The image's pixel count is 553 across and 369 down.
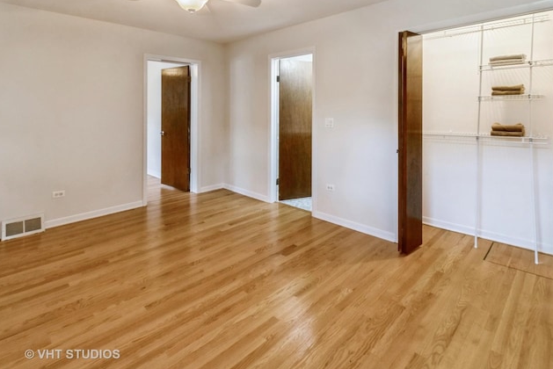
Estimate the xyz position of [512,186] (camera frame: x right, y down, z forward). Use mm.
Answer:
(2431, 23, 3330)

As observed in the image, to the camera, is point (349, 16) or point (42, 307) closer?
point (42, 307)

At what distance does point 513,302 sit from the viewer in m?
2.34

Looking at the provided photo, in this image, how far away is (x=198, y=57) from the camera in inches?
205

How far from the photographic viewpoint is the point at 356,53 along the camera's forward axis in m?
3.64

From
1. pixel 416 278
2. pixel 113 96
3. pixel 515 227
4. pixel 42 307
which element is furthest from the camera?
pixel 113 96

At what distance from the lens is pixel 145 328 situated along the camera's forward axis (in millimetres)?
2054

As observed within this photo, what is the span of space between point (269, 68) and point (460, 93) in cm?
255

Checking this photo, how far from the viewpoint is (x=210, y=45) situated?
5344mm

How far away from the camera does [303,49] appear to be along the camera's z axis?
421cm

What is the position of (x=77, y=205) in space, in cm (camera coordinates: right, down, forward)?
(-255, 27, 415)

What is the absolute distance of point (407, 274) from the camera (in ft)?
9.09

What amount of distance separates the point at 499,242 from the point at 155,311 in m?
3.45

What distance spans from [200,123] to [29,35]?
2.43 metres

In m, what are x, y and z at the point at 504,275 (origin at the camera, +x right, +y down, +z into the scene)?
(1.93, 0.77, 2.74)

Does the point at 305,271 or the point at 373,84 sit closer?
the point at 305,271

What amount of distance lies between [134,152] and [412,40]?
3785mm

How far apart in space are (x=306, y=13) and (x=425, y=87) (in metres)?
1.66

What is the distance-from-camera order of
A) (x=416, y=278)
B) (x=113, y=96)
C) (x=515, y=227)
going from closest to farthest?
(x=416, y=278) < (x=515, y=227) < (x=113, y=96)

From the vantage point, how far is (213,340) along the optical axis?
76.7 inches

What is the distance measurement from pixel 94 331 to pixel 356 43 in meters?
3.60

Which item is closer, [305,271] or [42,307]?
[42,307]

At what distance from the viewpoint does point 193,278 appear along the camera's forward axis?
2701 millimetres
